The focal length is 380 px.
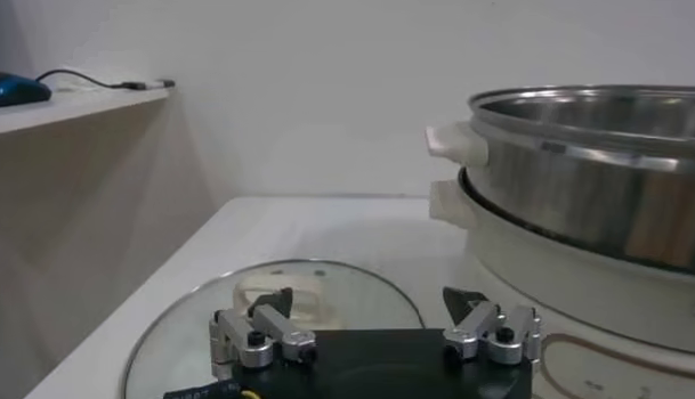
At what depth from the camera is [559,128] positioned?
9.02 inches

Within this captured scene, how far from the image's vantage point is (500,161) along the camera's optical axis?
278 mm

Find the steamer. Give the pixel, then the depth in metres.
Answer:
[597,187], 0.220 metres

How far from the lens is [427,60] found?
2.060 feet

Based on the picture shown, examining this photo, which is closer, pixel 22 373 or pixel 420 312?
pixel 420 312

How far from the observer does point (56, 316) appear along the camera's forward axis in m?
0.97

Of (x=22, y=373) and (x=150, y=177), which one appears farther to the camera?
(x=22, y=373)

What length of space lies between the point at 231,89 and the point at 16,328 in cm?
93.6

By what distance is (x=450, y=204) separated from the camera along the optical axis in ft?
1.12

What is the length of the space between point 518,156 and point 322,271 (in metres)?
0.29

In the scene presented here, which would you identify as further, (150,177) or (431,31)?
(150,177)

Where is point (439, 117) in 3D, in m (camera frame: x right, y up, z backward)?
(0.161, 0.142, -0.662)

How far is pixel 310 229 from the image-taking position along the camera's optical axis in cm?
61.0

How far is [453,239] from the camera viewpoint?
55.5 cm

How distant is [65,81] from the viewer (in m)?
0.68

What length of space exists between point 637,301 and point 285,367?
21.5 cm

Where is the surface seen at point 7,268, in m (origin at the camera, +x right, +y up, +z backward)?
(-0.843, -0.171, -0.917)

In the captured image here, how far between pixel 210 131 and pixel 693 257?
2.318 feet
